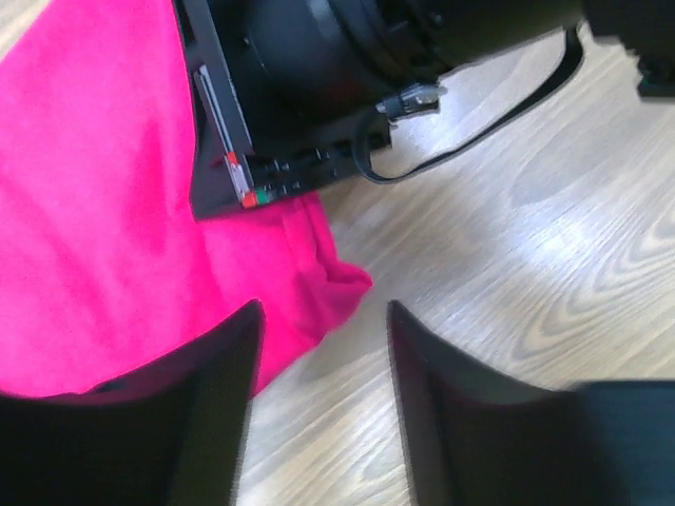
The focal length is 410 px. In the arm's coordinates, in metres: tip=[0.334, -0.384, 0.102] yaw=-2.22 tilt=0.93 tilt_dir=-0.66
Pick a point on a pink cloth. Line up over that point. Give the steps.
Pink cloth: pixel (113, 278)
Where the gripper would land: (327, 295)
Offset right in the image: about -0.122 m
Offset up in the image: about 0.008 m
Image right, in the arm's axes = (cos(yaw), sin(yaw)) = (cos(-2.22), sin(-2.22)) = (-0.605, -0.797)
Image up, in the arm's axes = (-sin(yaw), cos(yaw)) = (0.797, -0.605)
Move = offset right * image right + offset up * image up = -0.122 * (-0.605, -0.797) + 0.008 * (0.797, -0.605) = (0.080, 0.092) m
Target = tip + move = (0.334, -0.384) + (0.080, 0.092) = (0.414, -0.292) m
Distance to move = sqrt(0.080^2 + 0.092^2) = 0.122 m
Already lined up (within 0.02 m)? 0.122 >= 0.02, so no
